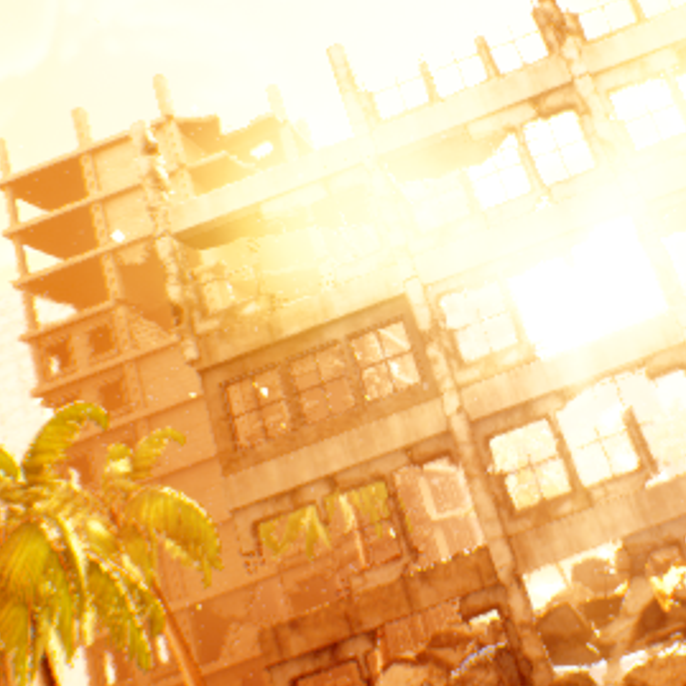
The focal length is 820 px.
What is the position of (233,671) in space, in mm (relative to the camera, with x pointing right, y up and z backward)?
(-4476, -14777, -41188)

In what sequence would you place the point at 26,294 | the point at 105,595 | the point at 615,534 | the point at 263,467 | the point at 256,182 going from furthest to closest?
1. the point at 26,294
2. the point at 256,182
3. the point at 263,467
4. the point at 615,534
5. the point at 105,595

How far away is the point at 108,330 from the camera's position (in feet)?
161

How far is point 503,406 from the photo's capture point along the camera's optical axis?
1629cm

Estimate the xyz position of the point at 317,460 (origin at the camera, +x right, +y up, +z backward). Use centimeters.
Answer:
(-34, -227, -1733)

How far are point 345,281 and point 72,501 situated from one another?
14.1 m

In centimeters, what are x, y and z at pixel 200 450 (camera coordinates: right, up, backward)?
(-658, -499, -4350)

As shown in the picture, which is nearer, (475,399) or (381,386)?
(475,399)

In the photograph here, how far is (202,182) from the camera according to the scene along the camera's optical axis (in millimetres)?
48236

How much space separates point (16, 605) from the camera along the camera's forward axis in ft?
42.0

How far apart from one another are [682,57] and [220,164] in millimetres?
33617

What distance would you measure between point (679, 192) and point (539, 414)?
215 inches

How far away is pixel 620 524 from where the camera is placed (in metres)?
15.3

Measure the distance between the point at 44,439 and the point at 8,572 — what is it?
2.98 m

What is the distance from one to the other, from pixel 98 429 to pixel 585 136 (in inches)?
1341

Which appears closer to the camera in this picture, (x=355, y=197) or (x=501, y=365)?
(x=501, y=365)

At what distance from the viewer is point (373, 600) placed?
16.5 metres

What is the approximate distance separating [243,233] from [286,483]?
6.34 metres

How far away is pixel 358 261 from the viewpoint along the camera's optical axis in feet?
58.7

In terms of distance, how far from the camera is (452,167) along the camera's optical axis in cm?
1984

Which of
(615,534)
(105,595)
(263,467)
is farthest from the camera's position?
(263,467)

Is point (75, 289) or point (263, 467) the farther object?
point (75, 289)

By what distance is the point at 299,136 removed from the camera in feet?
171
